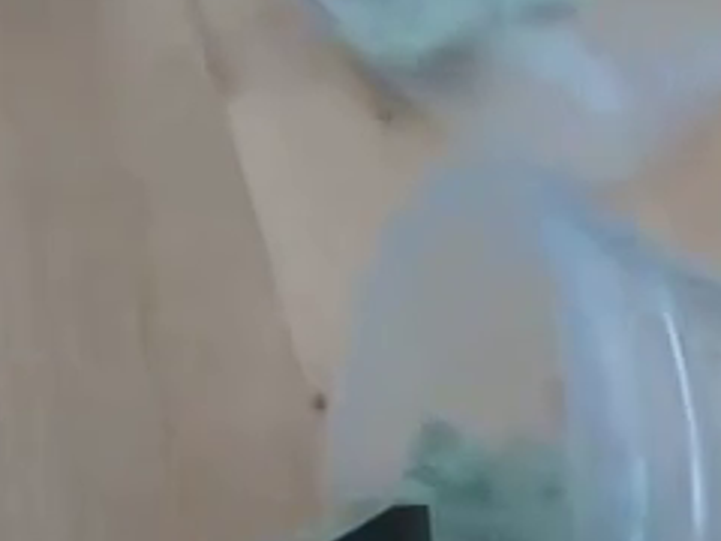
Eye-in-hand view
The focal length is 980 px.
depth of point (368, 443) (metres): 0.192
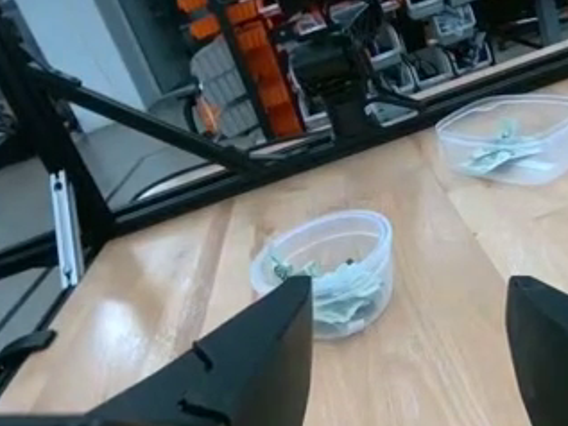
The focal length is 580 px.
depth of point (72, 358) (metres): 0.530
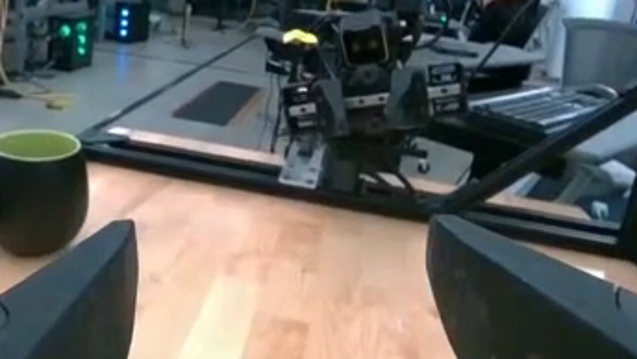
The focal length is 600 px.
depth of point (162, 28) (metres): 5.788
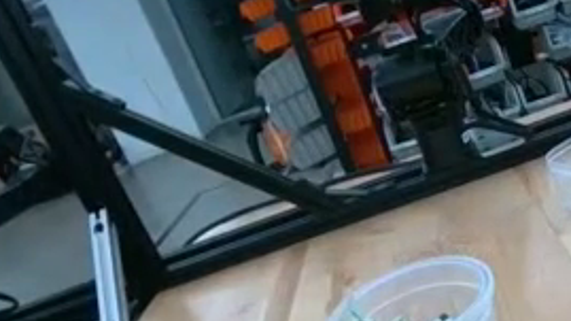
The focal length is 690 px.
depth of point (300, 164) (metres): 3.049
